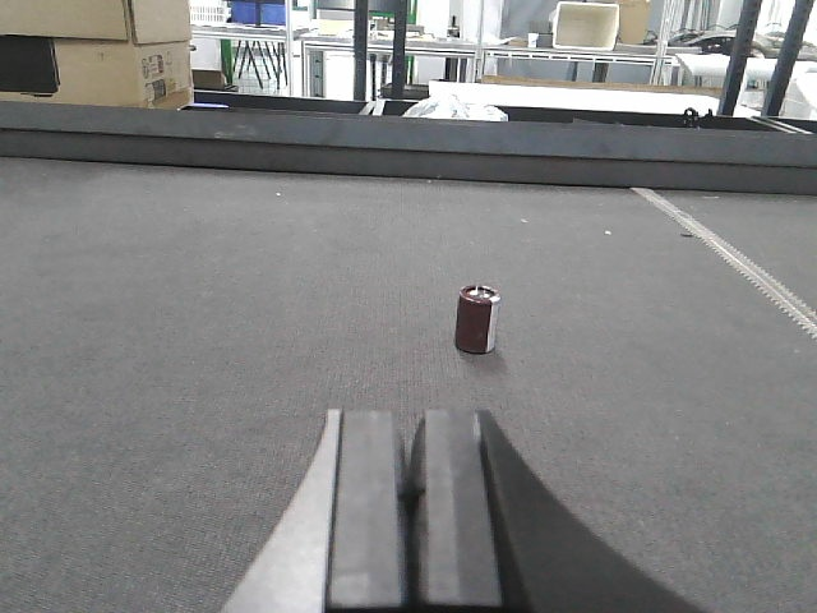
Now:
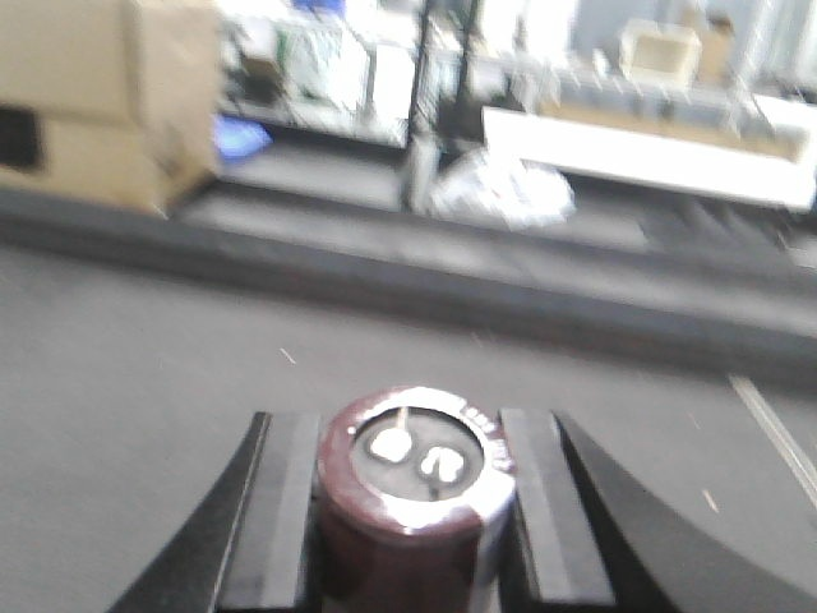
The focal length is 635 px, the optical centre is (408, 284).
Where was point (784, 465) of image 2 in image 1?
[668, 218]
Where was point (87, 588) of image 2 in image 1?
[158, 283]
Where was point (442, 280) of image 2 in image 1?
[393, 135]
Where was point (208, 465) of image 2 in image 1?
[229, 239]
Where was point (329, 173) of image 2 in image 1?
hidden
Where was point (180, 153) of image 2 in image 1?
[168, 79]
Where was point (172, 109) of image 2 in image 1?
[155, 35]
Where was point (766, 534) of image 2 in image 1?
[650, 244]
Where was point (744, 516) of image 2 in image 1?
[634, 239]
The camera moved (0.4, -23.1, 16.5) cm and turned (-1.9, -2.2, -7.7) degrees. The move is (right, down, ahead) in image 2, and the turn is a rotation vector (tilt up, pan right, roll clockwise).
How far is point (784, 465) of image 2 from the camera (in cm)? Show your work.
In image 1: (668, 218)
Lens distortion: small
Corrected for the turn = (668, 218) rotated by (1.9, 2.2, 7.7) degrees = (706, 233)
Disparity in y = 233 - 465 = -232 px
Pixels from centre = 233 - 284 = -51 px
Depth = (focal length * move down - pixels from centre * move ahead) / disparity = (635 * (-23.1) - (-51) * 16.5) / (-232) = (-14668.5 - (-841.5)) / (-232) = -13827 / (-232) = 59.6 cm
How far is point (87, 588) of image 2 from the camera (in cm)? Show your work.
In image 1: (158, 283)
Lens distortion: small
Corrected for the turn = (158, 283) rotated by (1.9, 2.2, 7.7) degrees = (189, 231)
Disparity in y = 231 - 588 = -357 px
Pixels from centre = 231 - 284 = -53 px
Depth = (focal length * move down - pixels from centre * move ahead) / disparity = (635 * (-23.1) - (-53) * 16.5) / (-357) = (-14668.5 - (-874.5)) / (-357) = -13794 / (-357) = 38.6 cm
